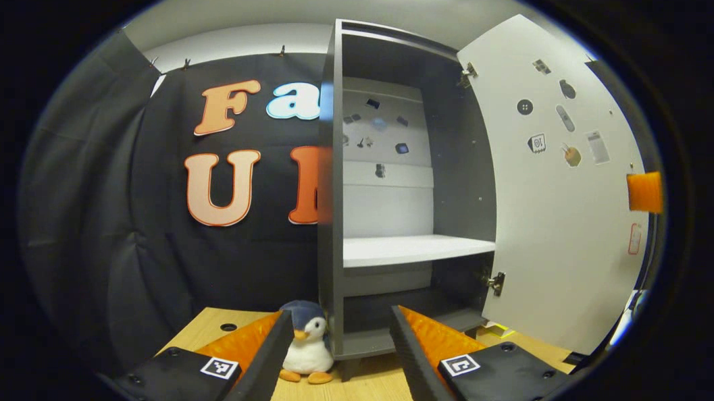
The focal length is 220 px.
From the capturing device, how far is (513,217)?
347 millimetres

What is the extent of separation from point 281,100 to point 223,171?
15.44 inches

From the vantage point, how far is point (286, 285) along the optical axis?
0.67 metres

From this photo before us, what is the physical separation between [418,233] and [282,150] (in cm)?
55.5

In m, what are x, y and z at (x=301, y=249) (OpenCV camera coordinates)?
(-0.186, 0.187, 0.694)

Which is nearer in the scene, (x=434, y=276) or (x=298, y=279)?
(x=434, y=276)

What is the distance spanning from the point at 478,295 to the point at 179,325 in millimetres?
1122

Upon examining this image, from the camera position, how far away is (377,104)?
2.155 ft

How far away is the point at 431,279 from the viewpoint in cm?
59.3

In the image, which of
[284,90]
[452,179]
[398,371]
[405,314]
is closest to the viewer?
[405,314]

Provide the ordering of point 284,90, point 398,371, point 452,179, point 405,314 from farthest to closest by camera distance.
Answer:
point 284,90, point 452,179, point 398,371, point 405,314

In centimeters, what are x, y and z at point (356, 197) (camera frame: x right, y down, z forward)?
(-0.2, -1.0, 60.4)

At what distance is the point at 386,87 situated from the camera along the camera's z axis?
67.4 cm

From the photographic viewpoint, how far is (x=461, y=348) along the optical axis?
0.08 meters

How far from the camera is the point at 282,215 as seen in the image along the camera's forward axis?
2.261 ft

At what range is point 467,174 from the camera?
511 millimetres

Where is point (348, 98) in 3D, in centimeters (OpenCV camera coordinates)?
(-1.9, -38.1, 63.5)

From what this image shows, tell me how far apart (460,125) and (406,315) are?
1.888 ft

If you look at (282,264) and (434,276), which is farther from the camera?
(282,264)

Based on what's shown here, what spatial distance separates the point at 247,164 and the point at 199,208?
0.26 m

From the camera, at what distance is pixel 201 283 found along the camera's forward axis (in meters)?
0.60

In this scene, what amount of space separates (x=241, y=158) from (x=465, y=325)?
2.786ft

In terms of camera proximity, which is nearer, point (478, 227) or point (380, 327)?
point (380, 327)
